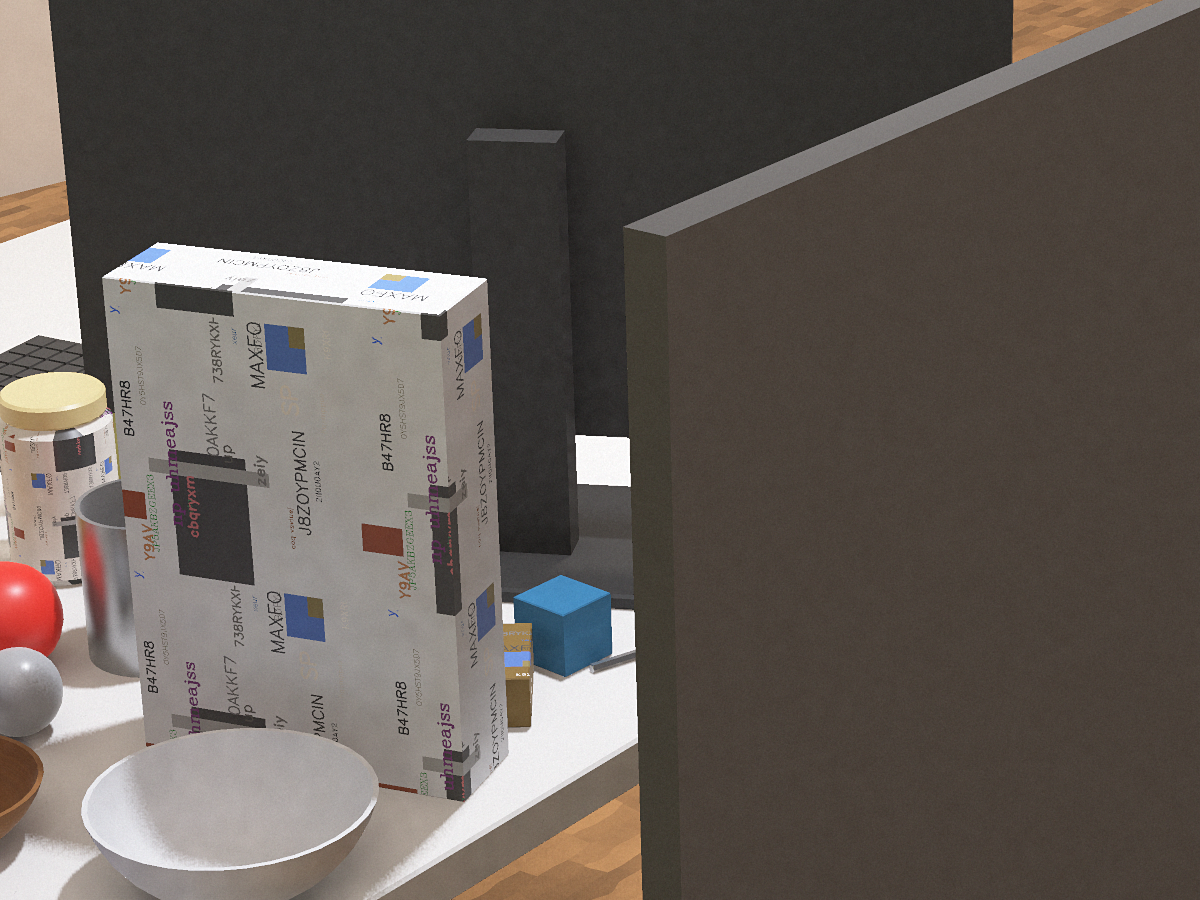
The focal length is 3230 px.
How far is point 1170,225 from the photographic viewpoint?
1470 mm

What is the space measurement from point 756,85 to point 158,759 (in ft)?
1.769

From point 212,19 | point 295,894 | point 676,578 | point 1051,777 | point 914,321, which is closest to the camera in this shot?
point 676,578

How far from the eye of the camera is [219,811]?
1.730 metres

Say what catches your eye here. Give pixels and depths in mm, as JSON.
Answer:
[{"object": "box", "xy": [313, 506], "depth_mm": 1724}, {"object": "ball", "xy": [27, 691], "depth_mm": 1818}]

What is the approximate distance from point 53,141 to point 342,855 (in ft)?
11.151

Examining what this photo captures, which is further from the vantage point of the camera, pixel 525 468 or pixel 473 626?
pixel 525 468

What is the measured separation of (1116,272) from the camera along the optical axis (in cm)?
144.1

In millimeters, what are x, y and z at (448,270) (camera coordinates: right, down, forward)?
(-94, -111, 2003)

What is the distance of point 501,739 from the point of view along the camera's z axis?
179.5 centimetres

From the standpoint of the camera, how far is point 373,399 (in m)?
1.684

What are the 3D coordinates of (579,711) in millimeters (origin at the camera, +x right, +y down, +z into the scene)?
(-12, 150, 1854)

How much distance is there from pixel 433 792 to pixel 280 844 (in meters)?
0.096

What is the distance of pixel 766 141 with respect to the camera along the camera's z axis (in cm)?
193.0

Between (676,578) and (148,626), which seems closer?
(676,578)

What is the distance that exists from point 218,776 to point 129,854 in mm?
76

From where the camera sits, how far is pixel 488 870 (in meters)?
1.738

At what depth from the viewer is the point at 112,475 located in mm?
2030
